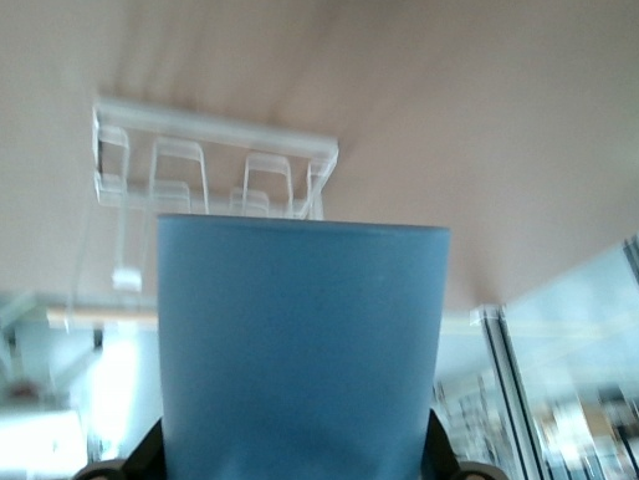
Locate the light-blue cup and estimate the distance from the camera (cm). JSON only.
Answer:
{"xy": [302, 361], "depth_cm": 11.6}

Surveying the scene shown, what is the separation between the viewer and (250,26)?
36.6 cm

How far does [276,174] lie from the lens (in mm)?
527

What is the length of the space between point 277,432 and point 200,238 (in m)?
0.052

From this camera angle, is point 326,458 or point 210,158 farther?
point 210,158

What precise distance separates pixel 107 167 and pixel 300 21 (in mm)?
250

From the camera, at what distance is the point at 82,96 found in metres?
0.408

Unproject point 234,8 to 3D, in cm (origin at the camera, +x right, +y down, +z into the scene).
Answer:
(-6.2, -16.9, 35.1)

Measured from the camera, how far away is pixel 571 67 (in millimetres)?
433

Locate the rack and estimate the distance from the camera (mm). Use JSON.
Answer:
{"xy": [215, 168], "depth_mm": 508}

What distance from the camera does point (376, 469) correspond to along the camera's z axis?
0.125 metres

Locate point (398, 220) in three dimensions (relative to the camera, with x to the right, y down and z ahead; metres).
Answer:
(0.106, -0.026, 0.643)

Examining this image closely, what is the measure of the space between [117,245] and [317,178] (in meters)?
0.281

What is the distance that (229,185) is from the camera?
53.5 centimetres

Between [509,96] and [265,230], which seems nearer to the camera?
[265,230]

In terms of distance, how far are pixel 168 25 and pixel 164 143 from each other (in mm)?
131

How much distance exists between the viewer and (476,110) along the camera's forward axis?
0.471 meters

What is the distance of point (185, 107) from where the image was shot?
430 millimetres

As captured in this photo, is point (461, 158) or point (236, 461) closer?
point (236, 461)
